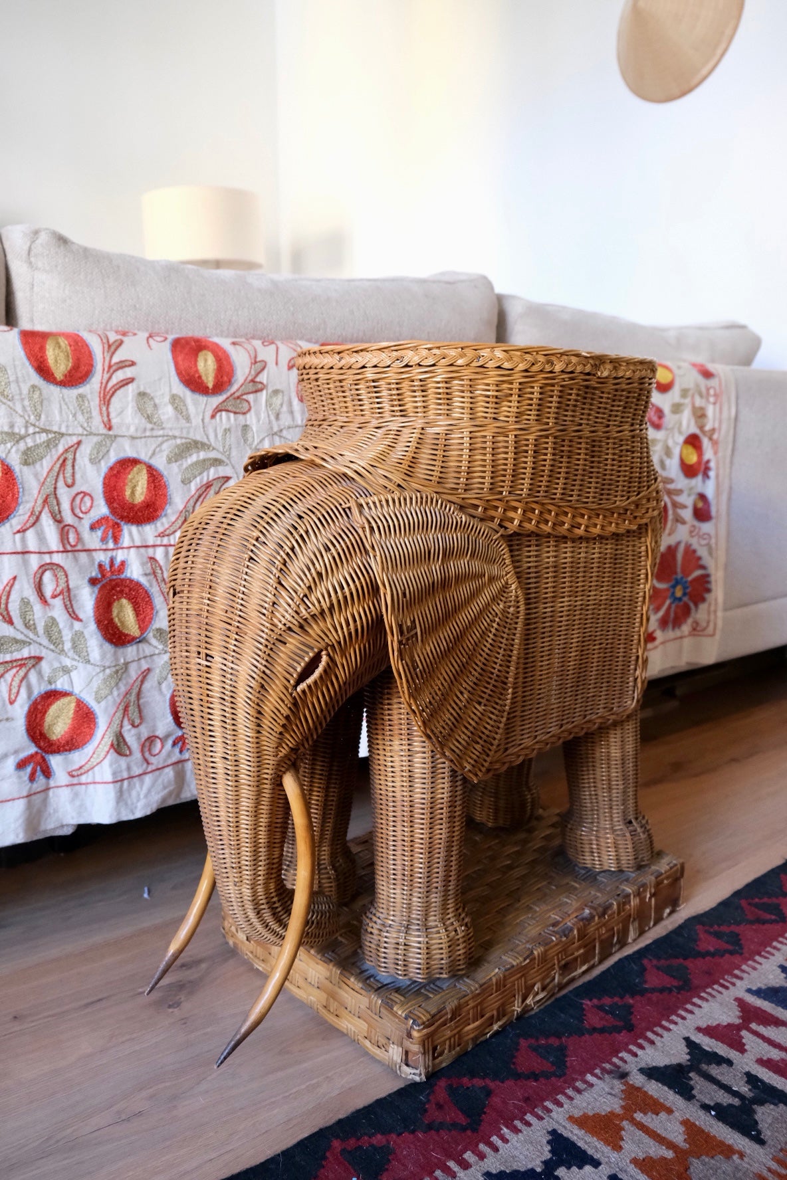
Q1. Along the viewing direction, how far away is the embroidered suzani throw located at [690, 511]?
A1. 172.9 centimetres

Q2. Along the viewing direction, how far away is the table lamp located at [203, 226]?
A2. 288.8 centimetres

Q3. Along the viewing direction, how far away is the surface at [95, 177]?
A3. 313.0 centimetres

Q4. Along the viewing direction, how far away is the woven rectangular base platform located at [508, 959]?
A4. 115.9 centimetres

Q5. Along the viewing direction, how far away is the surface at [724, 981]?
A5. 122.3 centimetres

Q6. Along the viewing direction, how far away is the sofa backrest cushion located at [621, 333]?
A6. 183.3 centimetres

